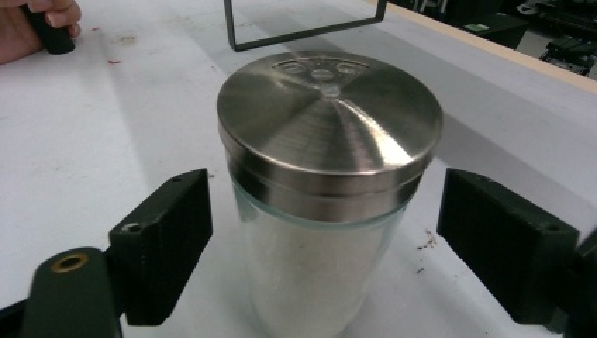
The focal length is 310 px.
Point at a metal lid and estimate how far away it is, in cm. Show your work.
Location: (330, 117)
Opposite edges: (221, 137), (438, 137)
Span in the image = 438 − 221 = 217 px
Actual span ≈ 4.3 cm
Depth = focal length × actual span / span in the image = 310 × 4.3 / 217 = 6.1 cm
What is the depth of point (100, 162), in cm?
19.1
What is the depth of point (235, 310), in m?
0.131
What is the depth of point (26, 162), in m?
0.189
